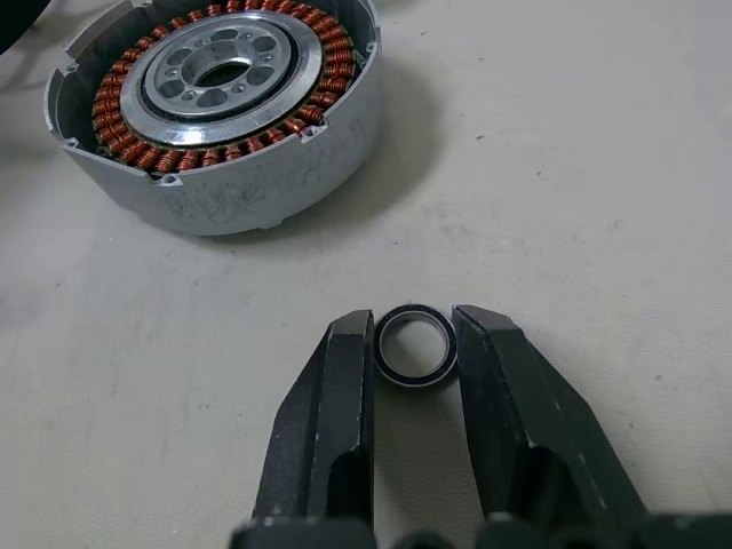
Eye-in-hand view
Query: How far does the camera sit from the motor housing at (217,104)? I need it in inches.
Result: 5.0 inches
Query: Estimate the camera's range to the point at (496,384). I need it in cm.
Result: 7.1 centimeters
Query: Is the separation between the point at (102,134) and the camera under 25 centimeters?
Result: yes
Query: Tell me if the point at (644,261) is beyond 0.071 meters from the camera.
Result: yes
